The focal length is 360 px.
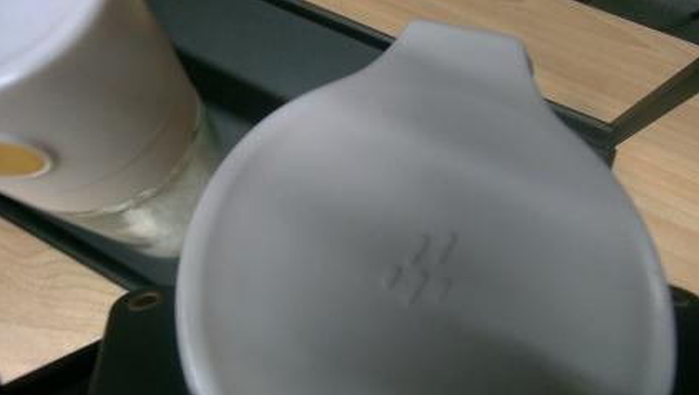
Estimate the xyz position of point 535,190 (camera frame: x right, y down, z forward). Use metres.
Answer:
(0.034, -0.001, 0.066)

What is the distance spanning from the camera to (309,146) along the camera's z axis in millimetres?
70

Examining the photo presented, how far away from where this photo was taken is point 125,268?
207 mm

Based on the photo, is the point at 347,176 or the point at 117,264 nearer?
the point at 347,176

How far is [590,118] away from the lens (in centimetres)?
22.9

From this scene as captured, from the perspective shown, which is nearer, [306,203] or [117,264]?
[306,203]

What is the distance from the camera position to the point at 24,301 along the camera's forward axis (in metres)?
0.200

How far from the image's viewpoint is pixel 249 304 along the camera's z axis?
0.193 feet

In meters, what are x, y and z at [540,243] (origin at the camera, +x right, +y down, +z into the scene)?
(0.033, 0.008, 0.062)

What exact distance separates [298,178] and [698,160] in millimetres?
323

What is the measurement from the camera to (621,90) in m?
0.282

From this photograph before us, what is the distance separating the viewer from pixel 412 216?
6.4 centimetres

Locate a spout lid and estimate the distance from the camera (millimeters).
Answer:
(429,248), 62 millimeters

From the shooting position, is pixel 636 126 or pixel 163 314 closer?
pixel 163 314

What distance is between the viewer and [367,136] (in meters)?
0.071

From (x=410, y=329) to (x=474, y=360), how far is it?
10 millimetres

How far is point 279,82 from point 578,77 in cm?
23.4

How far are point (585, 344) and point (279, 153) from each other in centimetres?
6.1
